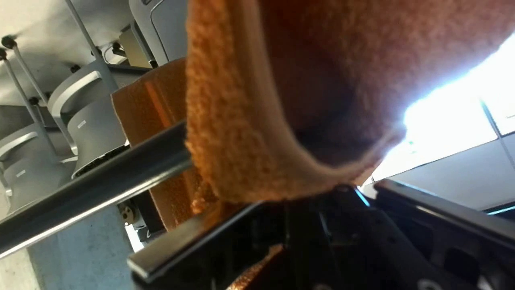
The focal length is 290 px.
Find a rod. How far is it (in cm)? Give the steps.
Location: (158, 159)
Opposite edges: (84, 174), (101, 208)
Apparent size = √((101 - 84)² + (208 - 174)²) = 38 px
True size ≈ 1.9 cm
Depth = focal length · true size / apparent size = 290 · 1.9 / 38 = 14.5 cm
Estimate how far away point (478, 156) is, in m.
4.30
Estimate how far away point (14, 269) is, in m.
1.75
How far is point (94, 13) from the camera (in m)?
1.57
